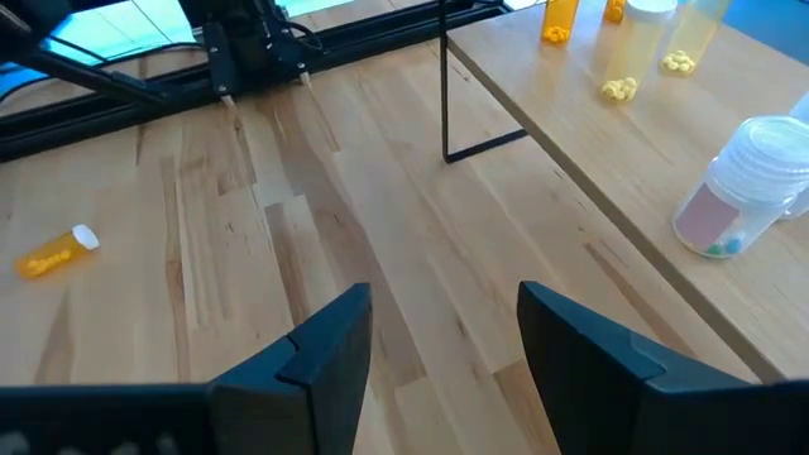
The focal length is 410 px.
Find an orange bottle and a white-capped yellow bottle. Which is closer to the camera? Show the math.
Orange bottle: pixel (73, 244), depth ≈ 39.7 cm
White-capped yellow bottle: pixel (638, 37), depth ≈ 23.7 cm
Compare the depths: 23.7 < 39.7
Answer: white-capped yellow bottle
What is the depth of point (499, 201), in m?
0.415
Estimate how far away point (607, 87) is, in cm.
27.2
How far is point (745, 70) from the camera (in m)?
0.281
